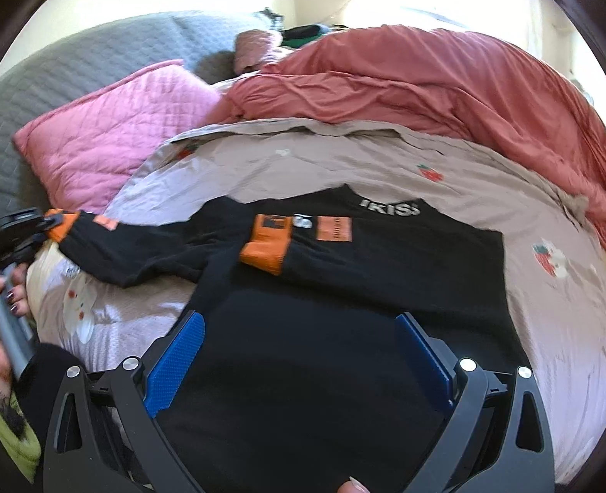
**Question:** Range to the spot at pixel (440, 205)?
**Answer:** ~344 millimeters

**Question:** 60 millimeters: is the spot at pixel (363, 422) farther than that from the camera? Reply YES or NO.
**Answer:** YES

**Question:** I'm trying to figure out if the spot at pixel (332, 253) or the spot at pixel (338, 355) is closer to the camera. Which?
**Answer:** the spot at pixel (338, 355)

**Question:** Distance of the spot at pixel (227, 335) from the lens?
**Answer:** ~206 millimeters

**Question:** Farther one, the spot at pixel (461, 278) or the spot at pixel (325, 375)?
**Answer:** the spot at pixel (461, 278)

**Question:** Next, the distance between the spot at pixel (440, 205) and the spot at pixel (332, 253).
**Answer:** ~223 millimeters

